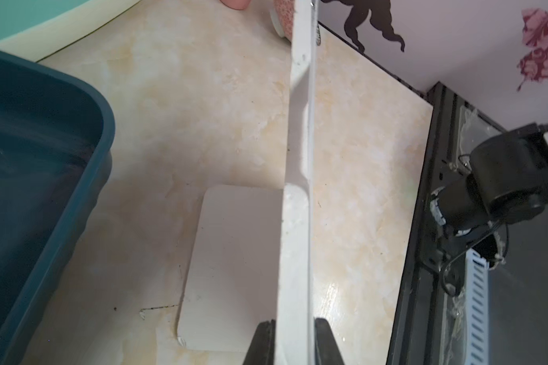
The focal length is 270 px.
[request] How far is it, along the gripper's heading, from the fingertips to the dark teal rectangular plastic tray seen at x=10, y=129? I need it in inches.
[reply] 7.3
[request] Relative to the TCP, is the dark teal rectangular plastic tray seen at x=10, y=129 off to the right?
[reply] no
